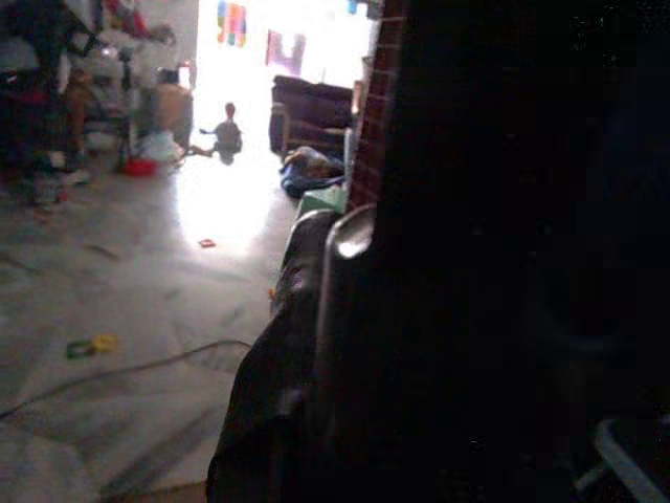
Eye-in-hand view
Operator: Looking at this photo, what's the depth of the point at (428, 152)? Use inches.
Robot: 2.2in
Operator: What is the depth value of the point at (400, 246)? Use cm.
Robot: 5.7cm
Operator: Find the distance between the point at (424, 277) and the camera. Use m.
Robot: 0.057m
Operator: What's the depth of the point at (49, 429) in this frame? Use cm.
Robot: 100.5cm
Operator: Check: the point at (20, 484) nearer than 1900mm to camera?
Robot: yes
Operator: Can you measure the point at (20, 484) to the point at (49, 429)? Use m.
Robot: 0.137m
